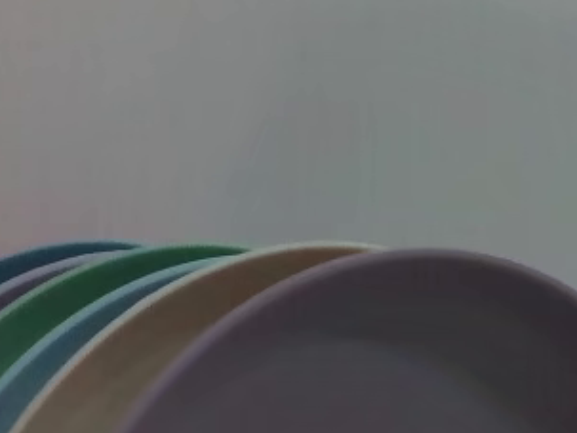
Say whether pixel column 166, row 222 sits closer to the lens than pixel column 120, row 269 does.
[a] Yes
[b] No
[b] No
Tell me if pixel column 195, row 35 is beyond 0.24 m from the camera.
[a] No
[b] Yes
[b] Yes
Give the 3D distance separating pixel column 511, row 86 and pixel column 484, row 205.
[a] 0.10 m
[b] 0.05 m
[b] 0.05 m
For this image, determine the depth of pixel column 406, row 161.
[a] 0.31 m
[b] 0.49 m
[c] 0.20 m
[d] 0.75 m
[b] 0.49 m
Estimate the camera's range to pixel column 484, row 205.
[a] 1.97 m
[b] 3.93 m
[c] 0.49 m
[d] 0.98 m
[c] 0.49 m
